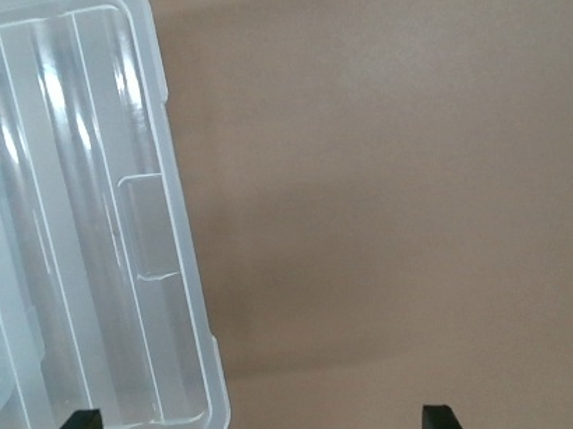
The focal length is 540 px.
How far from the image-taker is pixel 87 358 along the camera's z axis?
0.502 meters

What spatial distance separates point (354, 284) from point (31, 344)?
1.103 ft

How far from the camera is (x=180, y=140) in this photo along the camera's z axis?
23.63 inches

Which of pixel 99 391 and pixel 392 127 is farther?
pixel 392 127

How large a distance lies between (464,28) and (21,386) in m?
0.563

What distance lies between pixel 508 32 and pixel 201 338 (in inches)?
17.01

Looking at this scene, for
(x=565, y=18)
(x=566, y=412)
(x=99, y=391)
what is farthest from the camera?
(x=566, y=412)

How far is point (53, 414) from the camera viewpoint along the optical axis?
0.514 m

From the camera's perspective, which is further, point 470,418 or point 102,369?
point 470,418

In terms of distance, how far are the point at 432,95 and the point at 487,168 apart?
0.325 ft

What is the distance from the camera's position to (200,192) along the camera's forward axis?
609 mm

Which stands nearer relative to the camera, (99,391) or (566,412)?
(99,391)

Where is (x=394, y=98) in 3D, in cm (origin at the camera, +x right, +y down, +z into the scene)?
(11.6, -12.4, 57.6)

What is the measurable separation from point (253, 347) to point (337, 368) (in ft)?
0.335

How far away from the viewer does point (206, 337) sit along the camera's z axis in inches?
17.43

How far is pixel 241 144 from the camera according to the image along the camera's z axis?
0.597 meters

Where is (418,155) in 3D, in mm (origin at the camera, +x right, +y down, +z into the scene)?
(144, -64, 585)

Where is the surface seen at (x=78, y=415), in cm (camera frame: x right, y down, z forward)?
(-5.4, 5.3, 14.1)

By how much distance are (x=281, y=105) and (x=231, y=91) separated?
56mm

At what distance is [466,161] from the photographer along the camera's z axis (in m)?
0.582

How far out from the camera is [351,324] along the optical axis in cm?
62.5

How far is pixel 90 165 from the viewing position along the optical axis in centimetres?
46.6

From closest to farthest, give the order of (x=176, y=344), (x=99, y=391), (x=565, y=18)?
1. (x=176, y=344)
2. (x=99, y=391)
3. (x=565, y=18)
